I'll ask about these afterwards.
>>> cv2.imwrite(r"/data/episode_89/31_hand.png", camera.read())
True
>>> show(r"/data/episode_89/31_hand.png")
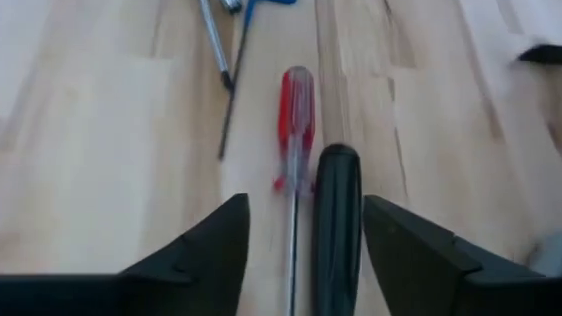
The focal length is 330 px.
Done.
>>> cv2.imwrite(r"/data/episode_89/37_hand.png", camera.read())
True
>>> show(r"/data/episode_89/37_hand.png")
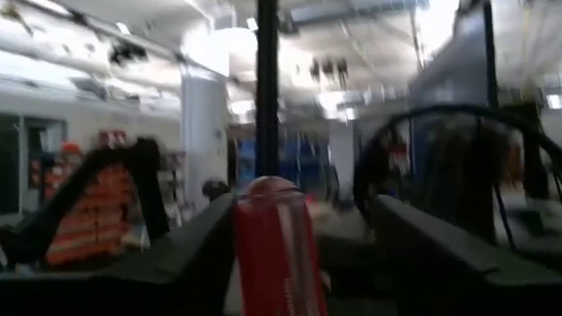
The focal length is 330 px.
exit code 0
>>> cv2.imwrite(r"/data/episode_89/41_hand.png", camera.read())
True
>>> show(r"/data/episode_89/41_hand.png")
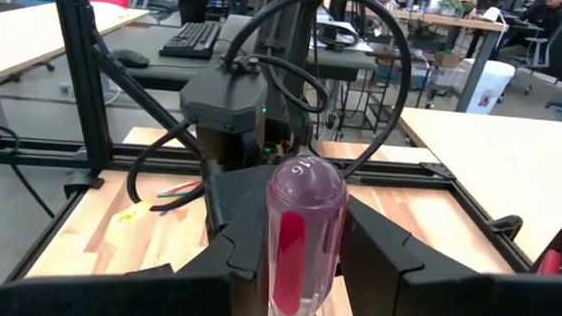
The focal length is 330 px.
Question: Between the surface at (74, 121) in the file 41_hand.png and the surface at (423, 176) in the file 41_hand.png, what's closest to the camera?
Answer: surface at (423, 176) in the file 41_hand.png

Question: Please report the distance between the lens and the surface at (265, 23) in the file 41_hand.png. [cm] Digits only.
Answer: 35.5

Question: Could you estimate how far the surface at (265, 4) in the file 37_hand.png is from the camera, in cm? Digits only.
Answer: 65.1

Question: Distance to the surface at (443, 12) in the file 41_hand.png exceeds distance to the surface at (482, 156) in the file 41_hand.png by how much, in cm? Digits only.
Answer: 168.5

